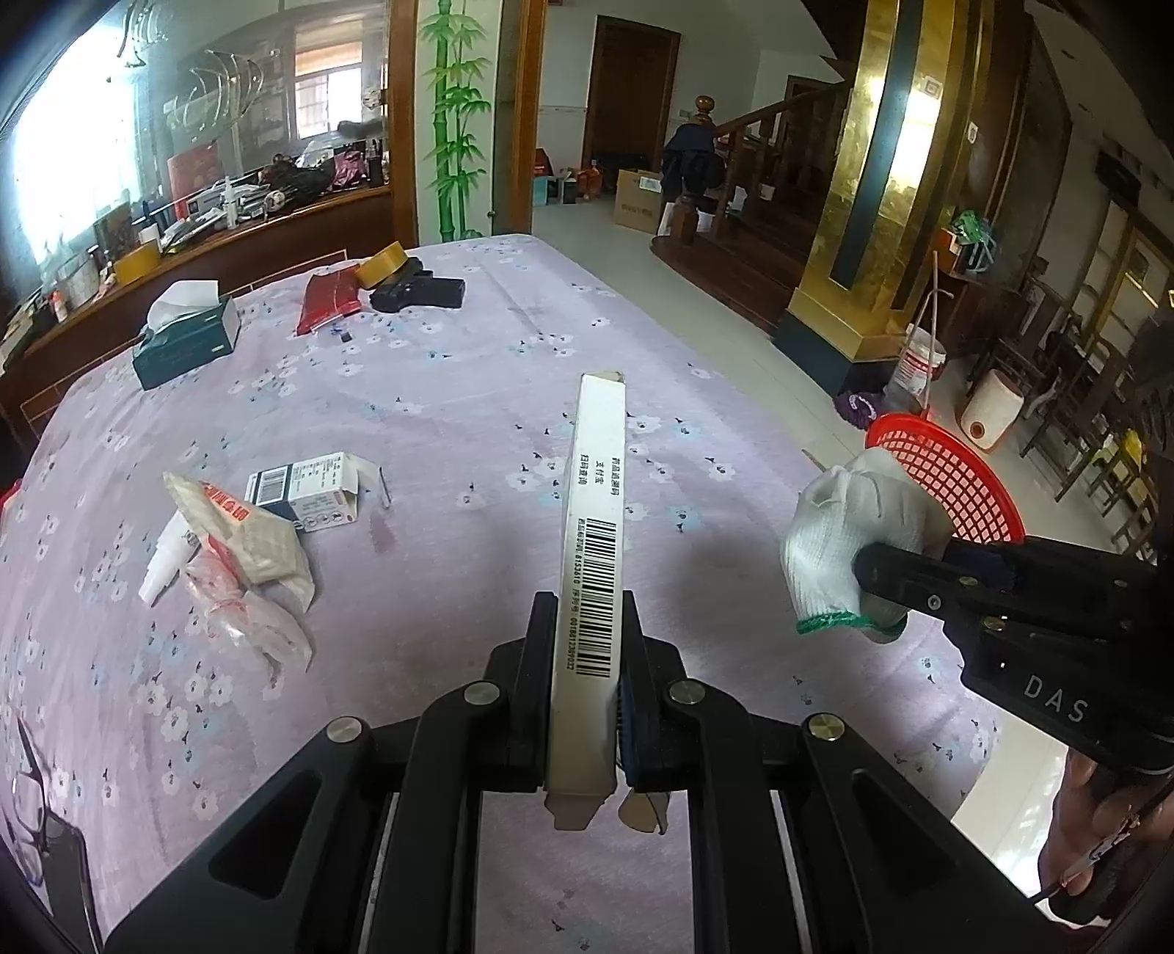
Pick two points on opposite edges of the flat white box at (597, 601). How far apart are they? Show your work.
True size ≈ 1.4 cm
Edge pixels: (557, 599), (622, 603)
Apparent size = √((622 − 557)² + (603 − 599)²) = 65 px
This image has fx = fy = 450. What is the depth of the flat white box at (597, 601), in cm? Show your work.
Distance = focal length × true size ÷ apparent size = 450 × 1.4 ÷ 65 = 9.7 cm
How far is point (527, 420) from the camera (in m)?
0.351
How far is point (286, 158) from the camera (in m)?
0.580
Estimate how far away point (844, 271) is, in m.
1.551
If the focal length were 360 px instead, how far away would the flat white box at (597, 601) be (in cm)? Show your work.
Distance = focal length × true size ÷ apparent size = 360 × 1.4 ÷ 65 = 7.8 cm
